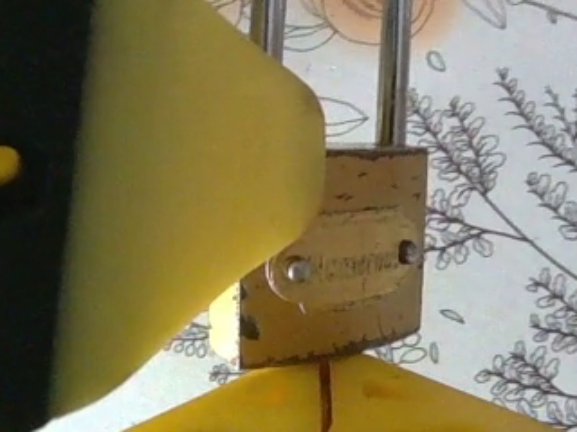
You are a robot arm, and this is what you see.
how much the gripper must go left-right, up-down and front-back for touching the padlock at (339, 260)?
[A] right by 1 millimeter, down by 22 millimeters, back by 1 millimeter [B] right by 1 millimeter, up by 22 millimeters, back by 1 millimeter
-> B
